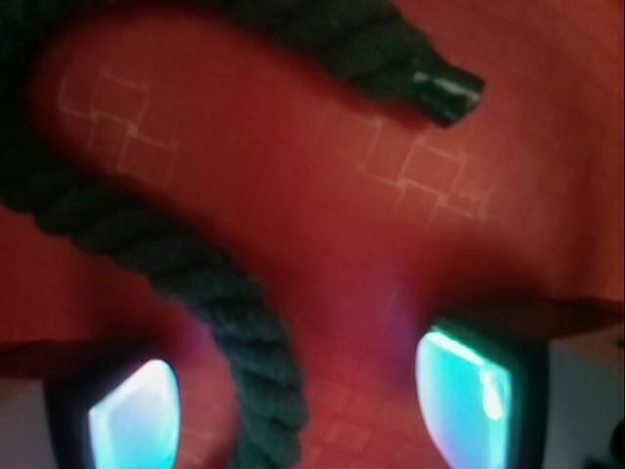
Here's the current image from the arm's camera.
<question>Kindly provide the distance between the surface at [63, 120] and the surface at [378, 104]. (in cm) Round it.</question>
<answer>7 centimeters.</answer>
<question>How far is the surface at [139, 64] from where the picture was taken? (in cm) Round it.</question>
<answer>7 centimeters.</answer>
<question>More than 3 centimeters between the camera and the surface at [440, 153]?</question>
<answer>Yes.</answer>
<question>Is the gap between the camera and the surface at [378, 104] smaller than 5 centimeters?</question>
<answer>No.</answer>
<question>Estimate the camera's range to the surface at [353, 192]. (in cm) Round it.</question>
<answer>8 centimeters.</answer>
<question>What is the distance between the camera and the surface at [235, 112]? (in cm) Round it.</question>
<answer>7 centimeters.</answer>
